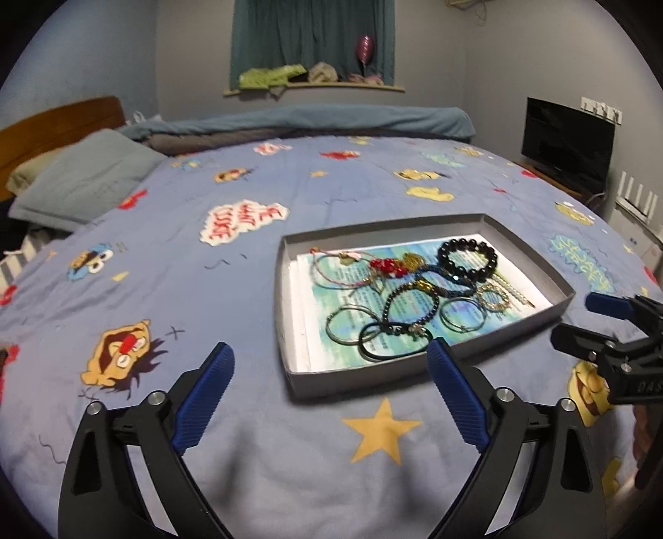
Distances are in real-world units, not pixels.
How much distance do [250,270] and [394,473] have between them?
25.6cm

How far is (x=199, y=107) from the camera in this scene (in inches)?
65.80

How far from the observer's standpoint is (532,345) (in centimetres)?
17.6

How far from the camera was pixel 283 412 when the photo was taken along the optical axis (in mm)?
158

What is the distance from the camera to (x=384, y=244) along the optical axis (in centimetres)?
32.1

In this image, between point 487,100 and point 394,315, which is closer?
point 394,315

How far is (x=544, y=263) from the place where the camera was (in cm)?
22.3

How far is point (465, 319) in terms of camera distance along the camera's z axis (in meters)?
0.215

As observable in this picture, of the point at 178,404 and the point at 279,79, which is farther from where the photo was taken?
the point at 279,79

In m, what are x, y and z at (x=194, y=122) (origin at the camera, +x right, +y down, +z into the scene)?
(-0.657, -0.723, 0.937)

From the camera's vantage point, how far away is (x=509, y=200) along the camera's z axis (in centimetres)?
45.9

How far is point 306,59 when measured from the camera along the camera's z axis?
6.335ft

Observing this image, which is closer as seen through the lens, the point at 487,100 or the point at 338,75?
the point at 487,100

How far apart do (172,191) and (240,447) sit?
2.081ft

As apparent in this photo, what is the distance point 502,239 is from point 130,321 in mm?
484

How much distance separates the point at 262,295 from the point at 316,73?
242.4cm

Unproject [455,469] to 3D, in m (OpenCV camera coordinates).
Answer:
(0.084, 0.133, 0.120)

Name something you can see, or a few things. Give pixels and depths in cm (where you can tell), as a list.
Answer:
- shallow grey tray [535, 257]: 23.8 cm
- blue cartoon-print cover [207, 290]: 26.7 cm
- black bead bracelet [468, 259]
- dark screen [568, 141]
- pink cord bracelet [332, 270]
